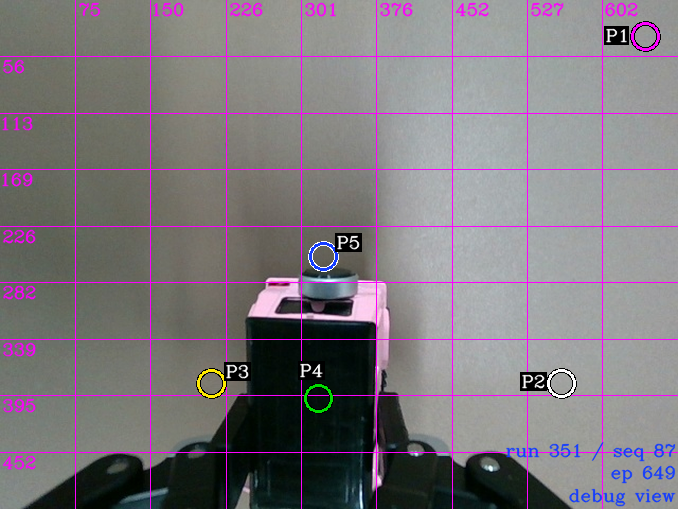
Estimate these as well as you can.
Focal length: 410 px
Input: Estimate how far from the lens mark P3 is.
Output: Depth: 0.213 m.
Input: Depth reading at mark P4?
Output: About 0.126 m.
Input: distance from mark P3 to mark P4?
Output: I'd say 0.109 m.
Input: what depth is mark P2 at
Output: Estimated at 0.197 m.
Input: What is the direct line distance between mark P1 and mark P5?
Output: Just about 0.171 m.
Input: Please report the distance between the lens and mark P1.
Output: Close to 0.177 m.
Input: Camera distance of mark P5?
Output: About 0.200 m.
